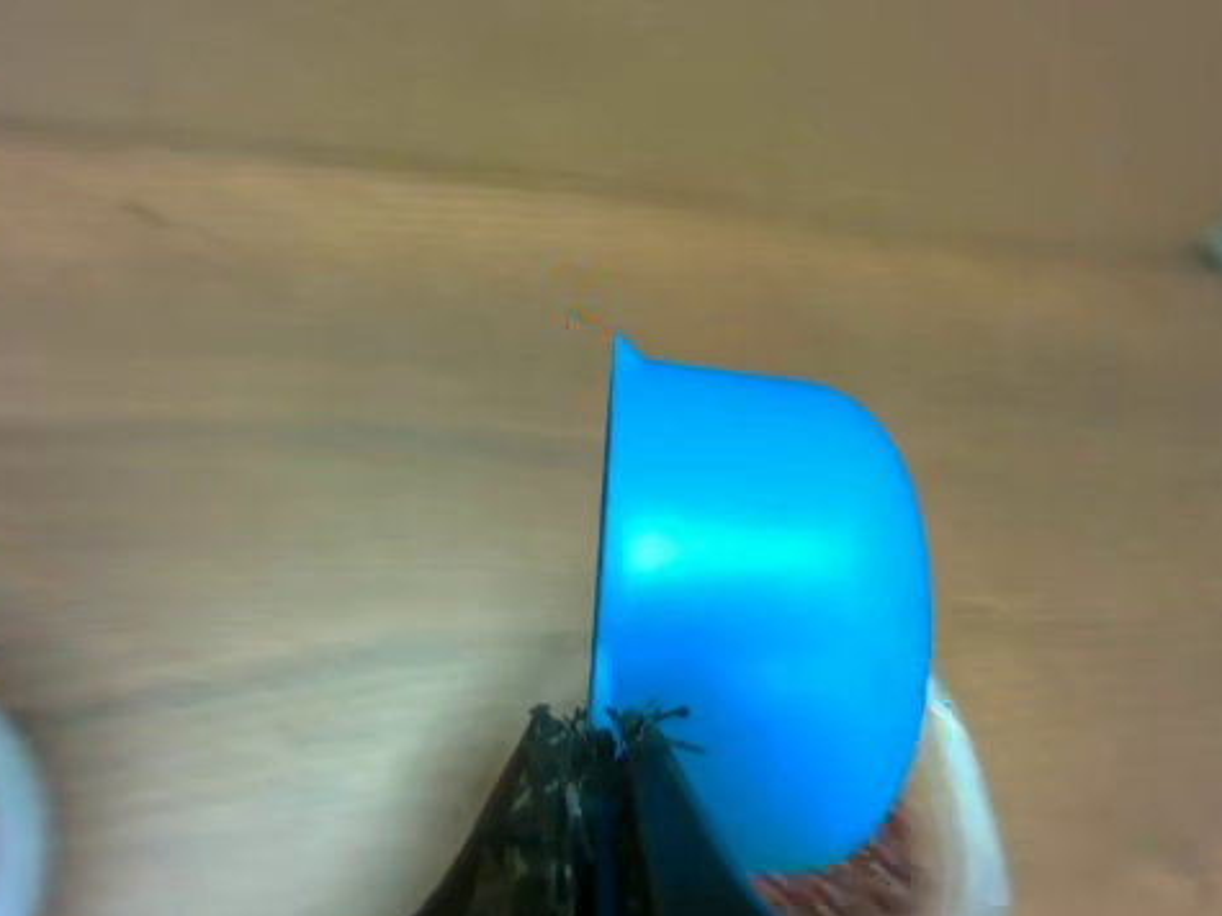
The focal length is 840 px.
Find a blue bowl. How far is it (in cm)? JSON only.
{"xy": [762, 603], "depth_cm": 10.5}
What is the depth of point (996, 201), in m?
0.53
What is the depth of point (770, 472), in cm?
11.2
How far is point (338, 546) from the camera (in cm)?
34.4
